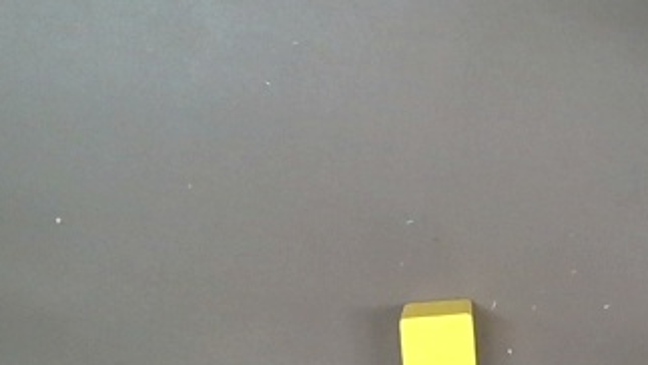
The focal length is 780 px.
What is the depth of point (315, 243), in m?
0.573
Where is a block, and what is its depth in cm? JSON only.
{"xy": [438, 343], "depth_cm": 52.6}
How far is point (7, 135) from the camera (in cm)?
57.5
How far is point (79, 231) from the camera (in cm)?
58.3
